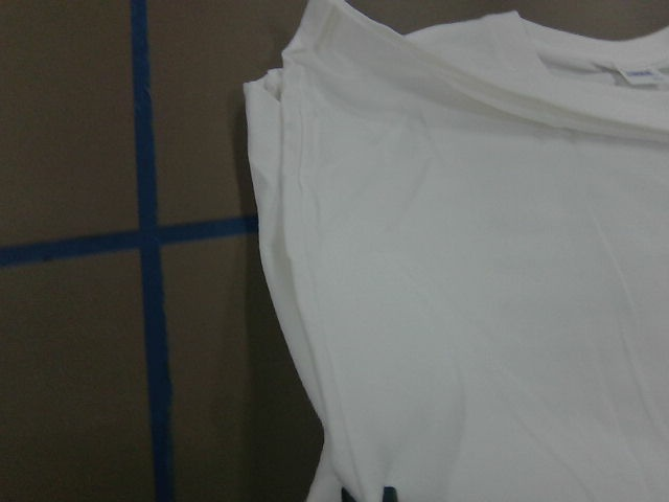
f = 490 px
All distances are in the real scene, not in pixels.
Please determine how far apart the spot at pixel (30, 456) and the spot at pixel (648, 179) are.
I get 14.0 in.

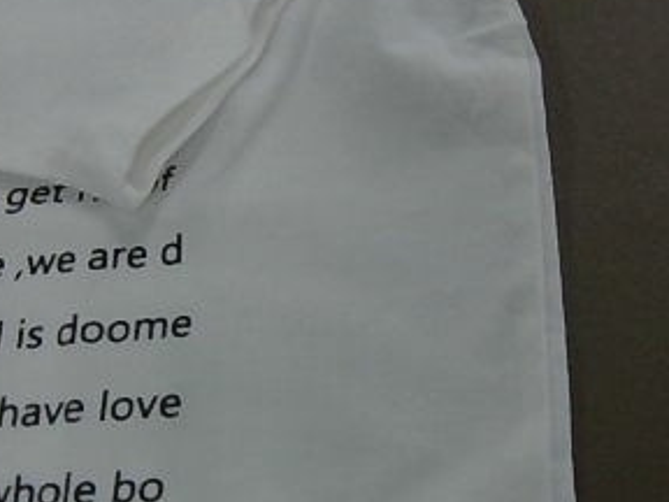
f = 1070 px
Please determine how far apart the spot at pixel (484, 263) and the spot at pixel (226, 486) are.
I get 3.5 in.

